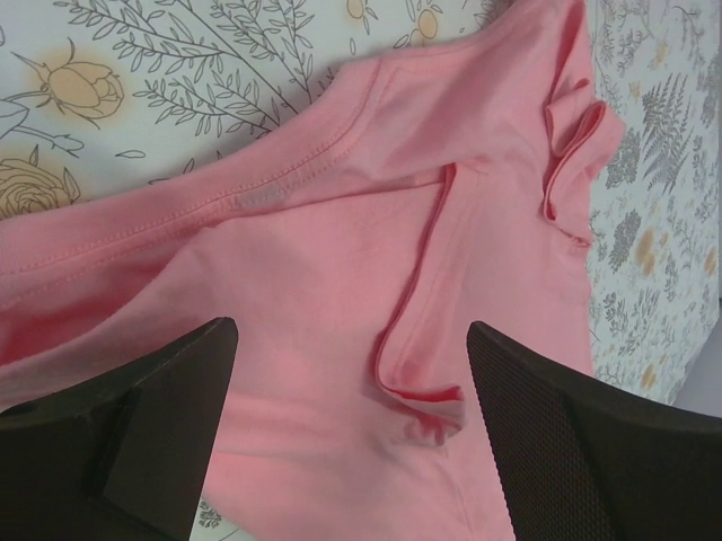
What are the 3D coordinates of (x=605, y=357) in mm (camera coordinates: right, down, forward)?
(281, 93, 488)

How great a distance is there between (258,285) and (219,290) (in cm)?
1.8

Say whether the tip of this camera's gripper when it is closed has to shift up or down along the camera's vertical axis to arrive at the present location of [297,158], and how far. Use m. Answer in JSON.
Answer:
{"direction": "up", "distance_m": 0.063}

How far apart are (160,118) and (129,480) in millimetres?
112

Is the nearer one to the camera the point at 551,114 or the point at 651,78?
the point at 551,114

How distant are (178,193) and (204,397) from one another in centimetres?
7.1

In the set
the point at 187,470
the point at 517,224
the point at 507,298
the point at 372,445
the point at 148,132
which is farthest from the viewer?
the point at 507,298

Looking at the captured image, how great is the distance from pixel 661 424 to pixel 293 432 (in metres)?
0.175

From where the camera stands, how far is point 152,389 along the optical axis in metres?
0.090

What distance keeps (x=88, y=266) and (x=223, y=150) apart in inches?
2.38

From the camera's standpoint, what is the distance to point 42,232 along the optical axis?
13.0cm

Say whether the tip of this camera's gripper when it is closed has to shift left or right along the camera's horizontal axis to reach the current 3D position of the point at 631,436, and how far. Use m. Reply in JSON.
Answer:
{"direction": "right", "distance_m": 0.040}

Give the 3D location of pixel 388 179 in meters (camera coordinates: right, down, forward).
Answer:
(0.017, -0.043, 0.202)

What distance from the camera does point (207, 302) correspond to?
0.167 m

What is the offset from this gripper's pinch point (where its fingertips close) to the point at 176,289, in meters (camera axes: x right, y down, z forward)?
(-0.061, -0.013, 0.007)

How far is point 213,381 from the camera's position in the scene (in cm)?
12.8

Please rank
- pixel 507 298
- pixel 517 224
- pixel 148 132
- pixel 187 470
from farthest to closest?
pixel 507 298, pixel 517 224, pixel 148 132, pixel 187 470

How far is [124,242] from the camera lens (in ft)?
0.482

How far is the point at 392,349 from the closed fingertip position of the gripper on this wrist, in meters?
0.098

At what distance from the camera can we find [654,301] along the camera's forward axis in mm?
542

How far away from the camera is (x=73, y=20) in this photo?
124 mm

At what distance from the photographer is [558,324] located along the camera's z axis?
38.3 centimetres

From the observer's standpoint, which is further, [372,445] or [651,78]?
[651,78]

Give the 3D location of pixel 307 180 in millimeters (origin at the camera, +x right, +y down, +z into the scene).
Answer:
(-18, -38, 179)

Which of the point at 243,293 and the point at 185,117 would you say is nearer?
the point at 185,117

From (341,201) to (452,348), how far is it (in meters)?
0.141

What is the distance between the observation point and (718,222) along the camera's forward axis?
0.616 meters
